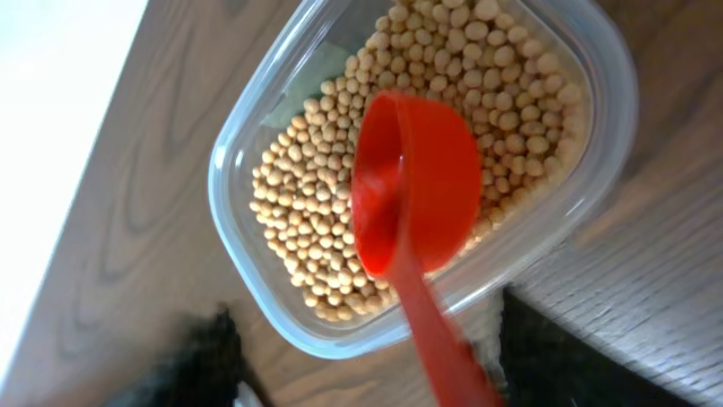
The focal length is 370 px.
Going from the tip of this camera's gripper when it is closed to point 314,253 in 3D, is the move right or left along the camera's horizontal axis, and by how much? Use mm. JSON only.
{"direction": "left", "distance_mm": 19}

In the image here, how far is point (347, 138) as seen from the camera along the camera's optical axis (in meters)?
0.17

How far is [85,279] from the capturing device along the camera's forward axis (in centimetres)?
43.4

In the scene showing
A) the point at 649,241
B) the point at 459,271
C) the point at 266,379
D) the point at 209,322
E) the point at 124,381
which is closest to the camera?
the point at 459,271

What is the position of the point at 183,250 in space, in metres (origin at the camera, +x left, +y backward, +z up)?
(0.153, -0.320, -0.043)

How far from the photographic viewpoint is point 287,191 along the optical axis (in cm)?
17.3

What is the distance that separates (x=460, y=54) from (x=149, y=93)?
11.65 inches

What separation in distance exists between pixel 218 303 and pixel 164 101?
179 millimetres

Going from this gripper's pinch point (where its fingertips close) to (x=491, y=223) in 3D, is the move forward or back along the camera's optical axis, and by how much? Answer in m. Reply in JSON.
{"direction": "forward", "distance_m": 0.039}

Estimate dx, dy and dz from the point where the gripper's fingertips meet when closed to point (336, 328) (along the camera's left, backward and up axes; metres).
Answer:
(0.009, -0.060, -0.019)

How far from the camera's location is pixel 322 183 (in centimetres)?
17.0

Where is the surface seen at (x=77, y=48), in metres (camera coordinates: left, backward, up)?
(0.239, -0.309, 0.131)

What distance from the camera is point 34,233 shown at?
1.443ft

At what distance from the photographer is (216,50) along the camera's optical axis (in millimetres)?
274

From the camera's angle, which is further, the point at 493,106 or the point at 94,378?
the point at 94,378

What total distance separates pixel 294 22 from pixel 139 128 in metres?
0.27

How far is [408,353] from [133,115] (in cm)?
32.2

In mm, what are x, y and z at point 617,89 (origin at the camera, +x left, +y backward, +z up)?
(-65, -91, 28)

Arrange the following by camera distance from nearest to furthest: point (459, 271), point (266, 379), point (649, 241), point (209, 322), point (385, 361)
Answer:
point (459, 271), point (649, 241), point (385, 361), point (266, 379), point (209, 322)

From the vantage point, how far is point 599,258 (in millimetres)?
157

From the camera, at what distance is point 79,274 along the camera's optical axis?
442mm

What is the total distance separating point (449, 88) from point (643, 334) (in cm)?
13.0

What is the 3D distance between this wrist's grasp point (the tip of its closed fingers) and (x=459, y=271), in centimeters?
4.6

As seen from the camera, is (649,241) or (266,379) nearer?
(649,241)

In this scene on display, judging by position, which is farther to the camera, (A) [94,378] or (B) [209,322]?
(A) [94,378]

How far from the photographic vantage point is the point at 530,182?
12.5 cm
